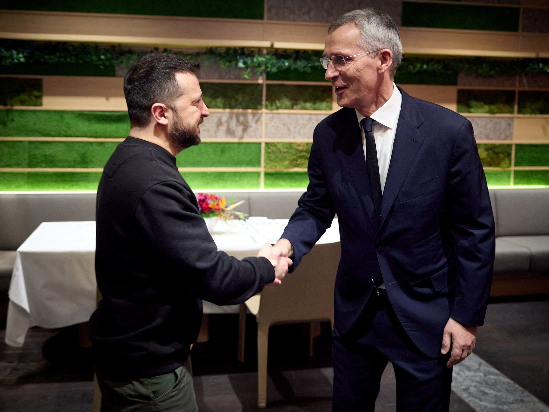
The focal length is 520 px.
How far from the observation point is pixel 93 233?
323 cm

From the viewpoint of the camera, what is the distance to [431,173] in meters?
1.44

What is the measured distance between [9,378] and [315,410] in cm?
180

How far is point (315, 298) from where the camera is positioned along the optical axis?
273cm

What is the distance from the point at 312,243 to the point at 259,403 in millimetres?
1292

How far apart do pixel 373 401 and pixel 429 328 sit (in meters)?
0.31

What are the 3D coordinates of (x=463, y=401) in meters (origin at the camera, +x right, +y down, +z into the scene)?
(1.03, 1.06, 2.82)

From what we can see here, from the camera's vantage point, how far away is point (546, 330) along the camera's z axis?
388 cm

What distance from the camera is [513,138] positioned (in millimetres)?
5235

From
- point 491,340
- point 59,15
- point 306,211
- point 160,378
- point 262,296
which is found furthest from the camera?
point 59,15

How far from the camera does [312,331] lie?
10.9 feet

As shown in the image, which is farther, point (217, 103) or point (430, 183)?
point (217, 103)

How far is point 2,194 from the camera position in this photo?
13.8 ft

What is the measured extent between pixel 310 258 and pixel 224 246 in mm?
515

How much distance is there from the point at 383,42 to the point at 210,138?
335 centimetres

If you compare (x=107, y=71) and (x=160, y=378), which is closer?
(x=160, y=378)

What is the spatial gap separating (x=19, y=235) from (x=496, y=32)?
15.7 feet

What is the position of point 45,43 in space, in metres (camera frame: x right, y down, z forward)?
(-1.89, -1.35, 4.24)

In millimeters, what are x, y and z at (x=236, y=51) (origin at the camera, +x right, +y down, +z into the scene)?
(-331, -1357, 4520)

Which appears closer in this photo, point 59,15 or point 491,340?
point 491,340

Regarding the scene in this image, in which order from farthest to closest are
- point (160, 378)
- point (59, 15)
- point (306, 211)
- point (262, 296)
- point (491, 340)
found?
point (59, 15), point (491, 340), point (262, 296), point (306, 211), point (160, 378)

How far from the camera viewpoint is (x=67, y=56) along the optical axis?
4285 millimetres

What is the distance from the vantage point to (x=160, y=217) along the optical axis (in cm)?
126
